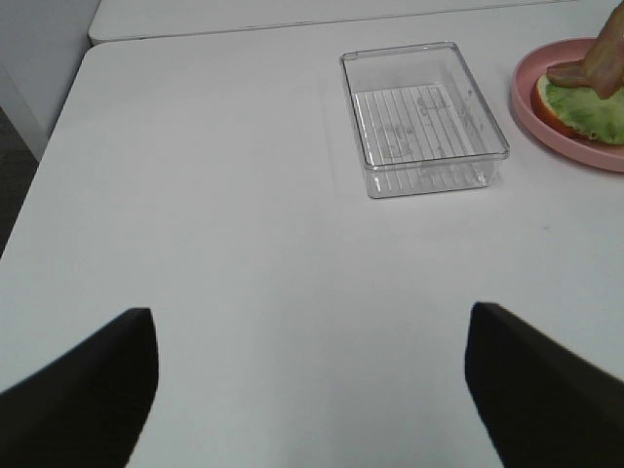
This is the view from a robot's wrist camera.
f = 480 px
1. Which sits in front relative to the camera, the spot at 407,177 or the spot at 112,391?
the spot at 112,391
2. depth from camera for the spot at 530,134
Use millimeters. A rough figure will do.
524 millimeters
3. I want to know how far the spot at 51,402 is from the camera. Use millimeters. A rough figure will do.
76 millimeters
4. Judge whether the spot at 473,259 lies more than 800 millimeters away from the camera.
no
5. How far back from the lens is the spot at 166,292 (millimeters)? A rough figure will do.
416 millimeters
